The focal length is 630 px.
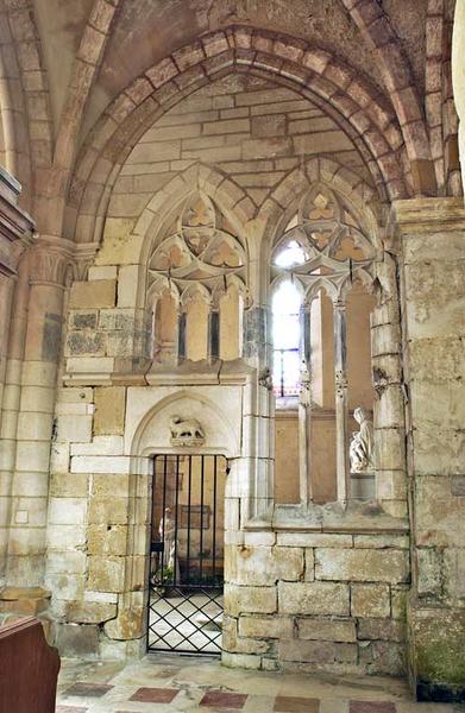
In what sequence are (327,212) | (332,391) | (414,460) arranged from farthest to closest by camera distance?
1. (332,391)
2. (327,212)
3. (414,460)

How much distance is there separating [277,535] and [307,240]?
2.62 metres

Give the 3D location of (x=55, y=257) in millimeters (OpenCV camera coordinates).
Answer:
(-1586, -889, 5684)

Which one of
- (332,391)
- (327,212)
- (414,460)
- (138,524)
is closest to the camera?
(414,460)

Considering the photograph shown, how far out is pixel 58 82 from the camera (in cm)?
562

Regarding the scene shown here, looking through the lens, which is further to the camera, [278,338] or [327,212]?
[278,338]

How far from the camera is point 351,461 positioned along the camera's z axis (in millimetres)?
6711

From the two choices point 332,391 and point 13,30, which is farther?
point 332,391

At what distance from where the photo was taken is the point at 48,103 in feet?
18.6

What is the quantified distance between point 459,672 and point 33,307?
14.2ft

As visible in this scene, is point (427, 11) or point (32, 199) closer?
point (427, 11)

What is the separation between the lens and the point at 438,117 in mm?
4859

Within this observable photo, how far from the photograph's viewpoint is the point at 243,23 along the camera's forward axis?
5.59 metres

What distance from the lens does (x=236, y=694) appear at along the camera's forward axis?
4.29 m

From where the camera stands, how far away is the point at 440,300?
4.62 metres

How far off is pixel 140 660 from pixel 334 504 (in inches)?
79.0

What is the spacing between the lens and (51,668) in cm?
213

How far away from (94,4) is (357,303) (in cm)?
597

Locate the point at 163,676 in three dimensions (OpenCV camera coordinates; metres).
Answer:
(-0.51, 2.35, 4.66)

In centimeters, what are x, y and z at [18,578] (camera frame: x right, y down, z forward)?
(-175, 181, 518)

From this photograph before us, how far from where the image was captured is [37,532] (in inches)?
209

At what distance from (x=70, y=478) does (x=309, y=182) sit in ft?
11.1

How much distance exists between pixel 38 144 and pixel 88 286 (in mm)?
1351
